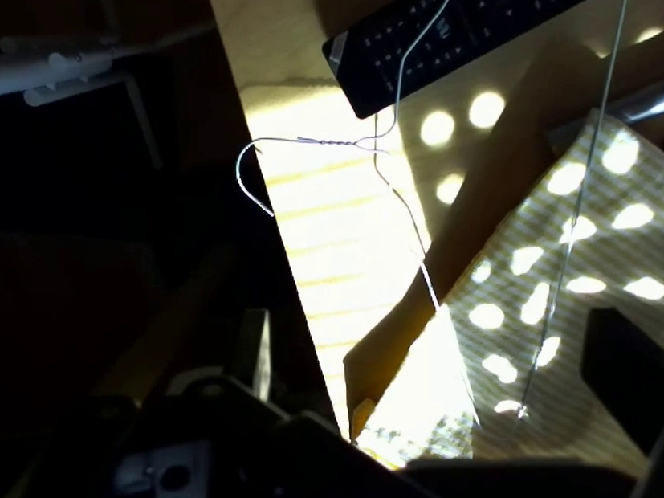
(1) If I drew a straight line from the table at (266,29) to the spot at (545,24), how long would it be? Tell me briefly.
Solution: They're about 18.3 centimetres apart.
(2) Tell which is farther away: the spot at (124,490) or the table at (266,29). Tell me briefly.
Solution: Looks like the table at (266,29).
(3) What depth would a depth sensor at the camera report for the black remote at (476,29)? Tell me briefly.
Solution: About 35.8 centimetres.
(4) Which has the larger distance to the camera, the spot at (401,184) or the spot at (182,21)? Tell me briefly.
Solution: The spot at (182,21) sits farther back.
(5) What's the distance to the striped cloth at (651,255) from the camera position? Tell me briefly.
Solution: Looks like 39.0 centimetres.
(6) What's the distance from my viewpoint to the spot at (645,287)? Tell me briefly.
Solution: It's 40.1 centimetres away.
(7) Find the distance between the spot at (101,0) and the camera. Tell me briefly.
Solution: The camera is 112.5 centimetres from the spot at (101,0).
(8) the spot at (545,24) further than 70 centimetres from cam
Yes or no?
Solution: No
